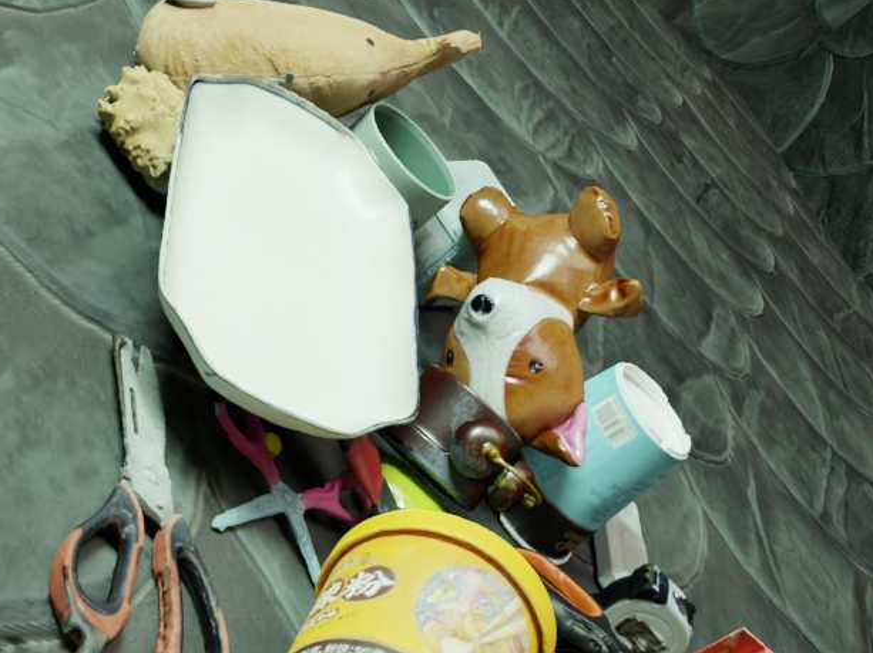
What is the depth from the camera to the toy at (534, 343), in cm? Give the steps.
Opposite edges: (582, 191), (580, 462)
Actual size across the line of sight ≈ 18.1 cm
Size in pixels = √((582 − 580)² + (462 − 191)²) = 271 px
Focal length ≈ 1310 px
Distance from the camera = focal length × actual size / size in pixels = 1310 × 18.1 / 271 = 87.5 cm
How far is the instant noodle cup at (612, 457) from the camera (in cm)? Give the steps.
Opposite edges: (504, 531), (665, 394)
Actual size across the line of sight ≈ 14.7 cm
Size in pixels = √((665 − 504)² + (531 − 394)²) = 211 px
Distance from the camera = focal length × actual size / size in pixels = 1310 × 14.7 / 211 = 91.3 cm
